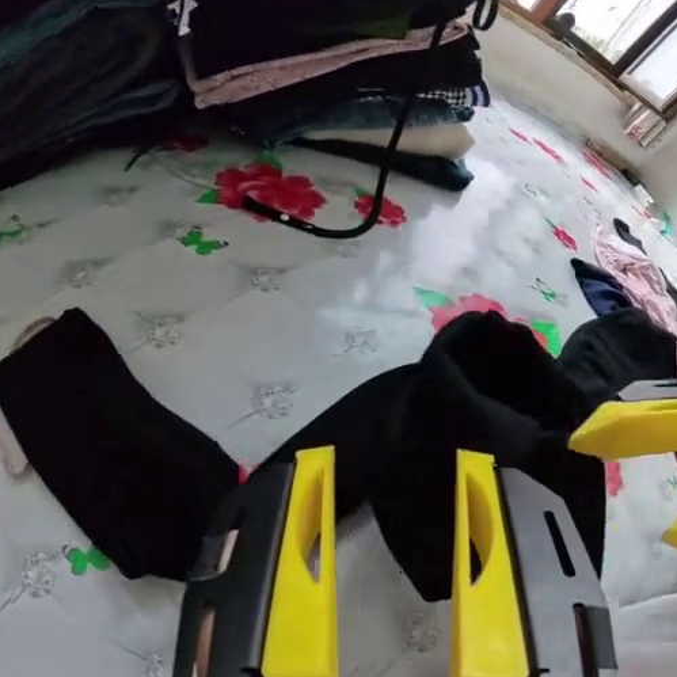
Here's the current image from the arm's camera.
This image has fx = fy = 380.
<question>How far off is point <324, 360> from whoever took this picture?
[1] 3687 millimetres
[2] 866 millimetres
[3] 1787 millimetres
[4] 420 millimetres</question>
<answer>[4] 420 millimetres</answer>
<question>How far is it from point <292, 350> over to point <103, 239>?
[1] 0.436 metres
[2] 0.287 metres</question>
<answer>[2] 0.287 metres</answer>
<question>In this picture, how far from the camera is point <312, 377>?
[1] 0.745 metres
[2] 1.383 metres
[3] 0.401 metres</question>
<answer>[3] 0.401 metres</answer>
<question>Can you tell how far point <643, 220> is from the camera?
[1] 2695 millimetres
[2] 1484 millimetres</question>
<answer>[2] 1484 millimetres</answer>
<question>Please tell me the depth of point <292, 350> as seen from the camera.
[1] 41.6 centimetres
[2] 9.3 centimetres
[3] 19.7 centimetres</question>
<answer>[1] 41.6 centimetres</answer>
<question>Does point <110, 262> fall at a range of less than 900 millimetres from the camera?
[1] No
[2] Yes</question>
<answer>[2] Yes</answer>
